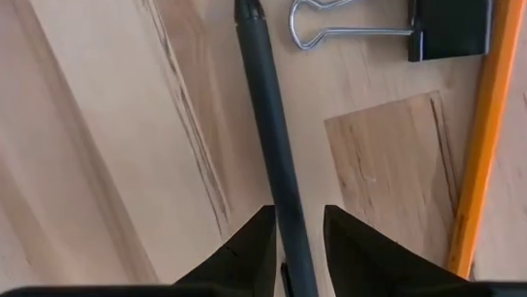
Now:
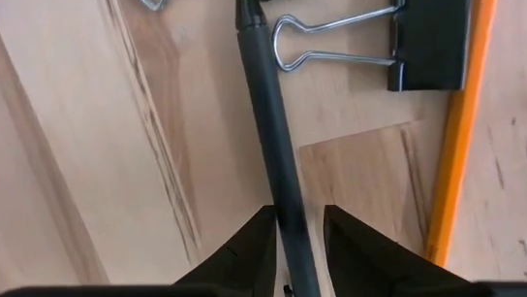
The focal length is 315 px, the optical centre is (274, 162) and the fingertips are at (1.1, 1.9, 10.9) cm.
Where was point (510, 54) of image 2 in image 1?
out of view
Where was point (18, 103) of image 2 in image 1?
[59, 88]
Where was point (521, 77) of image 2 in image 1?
out of view
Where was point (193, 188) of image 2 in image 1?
[222, 164]
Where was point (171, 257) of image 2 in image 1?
[204, 230]
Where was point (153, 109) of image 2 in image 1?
[184, 87]
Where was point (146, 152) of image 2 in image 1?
[178, 131]
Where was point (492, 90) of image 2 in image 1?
out of view
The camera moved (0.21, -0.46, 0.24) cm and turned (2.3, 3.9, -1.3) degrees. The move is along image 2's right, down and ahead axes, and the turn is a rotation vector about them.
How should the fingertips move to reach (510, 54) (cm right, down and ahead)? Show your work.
Match in image 1: out of view, so can't triangulate
Depth by eye ≈ 9.3 cm
Right of the camera = (x − centre x) × depth ÷ focal length = (510 − 274) × 9.3 ÷ 315 = 7.0 cm
Down from the camera = (y − centre y) × depth ÷ focal length = (54 − 162) × 9.3 ÷ 315 = -3.2 cm
From the fingertips = (right, down, depth) − fingertips = (7.0, -3.2, 9.3) − (1.1, 1.9, 10.9) = (5.9, -5.1, -1.6) cm
If I closed now, would that point be between the fingertips? no
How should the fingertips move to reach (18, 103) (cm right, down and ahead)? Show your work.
Match in image 1: (59, 88)
Lens distortion: small
Without the rotation = (59, 88) rotated by (-2.3, -3.9, 1.3) degrees = (30, 93)
Shift in x = 30 − 18 = 12 px
Pixels from centre = 30 − 274 = -244 px
Depth = (focal length × move right − pixels from centre × move ahead) ÷ shift = (315 × 0.21 − (-244) × 0.24) ÷ 12 = (66.15 − (-58.56)) ÷ 12 = 124.71 ÷ 12 = 10.4 cm
Right of the camera ≈ -8.6 cm
Down from the camera ≈ -2.0 cm
From the fingertips = (right, down, depth) − fingertips = (-8.6, -2.0, 10.4) − (1.1, 1.9, 10.9) = (-9.7, -3.9, -0.5) cm
If I closed now, would that point be between the fingertips? no
